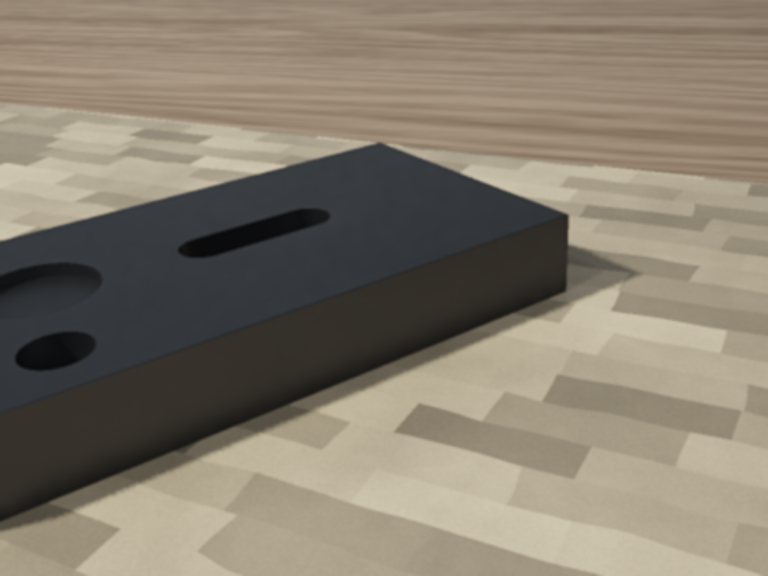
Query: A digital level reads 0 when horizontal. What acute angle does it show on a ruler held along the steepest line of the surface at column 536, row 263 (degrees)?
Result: 90 deg.
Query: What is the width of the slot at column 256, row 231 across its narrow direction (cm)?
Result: 1.7 cm.
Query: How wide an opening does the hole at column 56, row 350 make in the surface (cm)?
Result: 2.0 cm.
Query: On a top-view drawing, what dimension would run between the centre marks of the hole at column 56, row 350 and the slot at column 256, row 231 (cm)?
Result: 8.4 cm.
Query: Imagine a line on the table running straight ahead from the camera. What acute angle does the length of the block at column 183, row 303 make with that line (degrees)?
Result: 57 deg.
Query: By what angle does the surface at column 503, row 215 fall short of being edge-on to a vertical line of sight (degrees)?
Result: 90 deg.
